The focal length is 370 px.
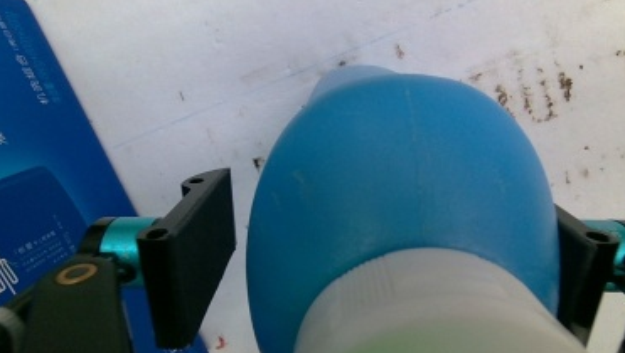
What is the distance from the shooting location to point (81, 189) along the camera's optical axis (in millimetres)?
195

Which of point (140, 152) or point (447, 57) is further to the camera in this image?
point (140, 152)

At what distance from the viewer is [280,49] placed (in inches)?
8.05

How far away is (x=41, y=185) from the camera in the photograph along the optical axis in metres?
0.171

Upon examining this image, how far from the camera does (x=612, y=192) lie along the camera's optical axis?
0.212 m

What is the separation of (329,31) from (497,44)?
9.2 cm

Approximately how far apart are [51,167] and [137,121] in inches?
2.11

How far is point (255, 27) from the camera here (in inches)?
7.97

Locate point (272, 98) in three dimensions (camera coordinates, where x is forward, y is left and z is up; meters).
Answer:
(0.212, 0.023, 0.045)

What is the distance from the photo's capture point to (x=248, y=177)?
0.738 ft

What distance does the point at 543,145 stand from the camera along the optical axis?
20.8 cm

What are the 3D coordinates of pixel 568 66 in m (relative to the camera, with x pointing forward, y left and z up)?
(0.196, -0.141, 0.061)

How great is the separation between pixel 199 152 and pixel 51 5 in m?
0.111

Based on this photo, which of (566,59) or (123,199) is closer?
(566,59)

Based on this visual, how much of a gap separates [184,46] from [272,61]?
50mm

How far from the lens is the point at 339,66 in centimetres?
20.5

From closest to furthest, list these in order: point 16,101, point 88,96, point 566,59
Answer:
point 16,101 → point 566,59 → point 88,96

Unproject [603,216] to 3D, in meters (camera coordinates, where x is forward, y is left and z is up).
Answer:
(0.216, -0.179, -0.024)

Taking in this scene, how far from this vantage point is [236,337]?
256 mm

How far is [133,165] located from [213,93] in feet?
0.223

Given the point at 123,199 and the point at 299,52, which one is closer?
the point at 299,52

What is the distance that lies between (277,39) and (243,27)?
0.063 ft

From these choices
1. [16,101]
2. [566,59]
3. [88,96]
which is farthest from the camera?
[88,96]
